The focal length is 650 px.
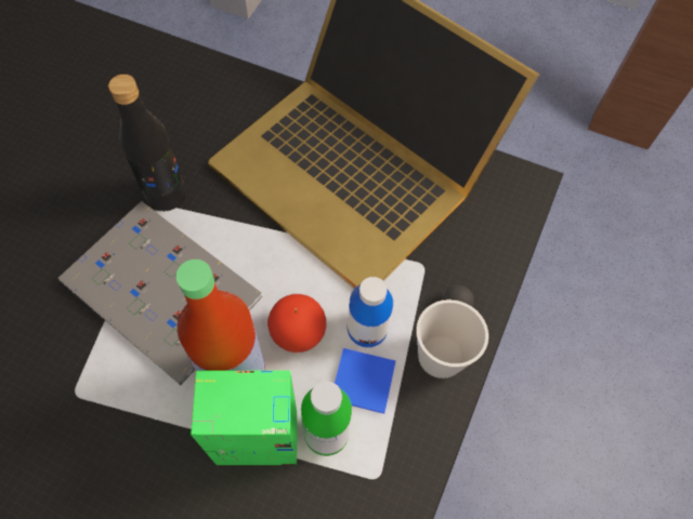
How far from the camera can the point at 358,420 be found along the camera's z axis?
0.80 m

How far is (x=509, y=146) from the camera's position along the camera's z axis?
85.25 inches

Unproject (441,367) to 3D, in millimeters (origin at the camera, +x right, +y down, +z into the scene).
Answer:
(109, 124, 763)

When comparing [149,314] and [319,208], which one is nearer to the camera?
[149,314]

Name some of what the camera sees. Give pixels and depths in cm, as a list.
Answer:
- cup [449,337]: 84.6 cm
- tile [365,380]: 81.3 cm
- bottle [369,313]: 75.6 cm
- box [246,416]: 62.9 cm

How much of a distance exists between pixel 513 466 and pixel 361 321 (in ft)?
3.66

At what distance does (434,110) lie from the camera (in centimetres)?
91.1

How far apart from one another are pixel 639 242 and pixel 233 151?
58.37 inches

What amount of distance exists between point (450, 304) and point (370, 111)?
0.34 meters

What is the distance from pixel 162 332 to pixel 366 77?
1.527ft

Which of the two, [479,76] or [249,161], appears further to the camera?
[249,161]

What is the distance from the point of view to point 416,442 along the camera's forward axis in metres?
0.79

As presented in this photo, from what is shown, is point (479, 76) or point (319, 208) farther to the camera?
point (319, 208)

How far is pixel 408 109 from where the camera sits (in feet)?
3.07

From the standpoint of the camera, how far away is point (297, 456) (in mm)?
775

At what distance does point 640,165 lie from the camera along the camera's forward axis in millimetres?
2141

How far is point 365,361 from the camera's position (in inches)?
32.43

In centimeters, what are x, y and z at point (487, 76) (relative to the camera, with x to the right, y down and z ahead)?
(18.0, -23.4, 84.8)
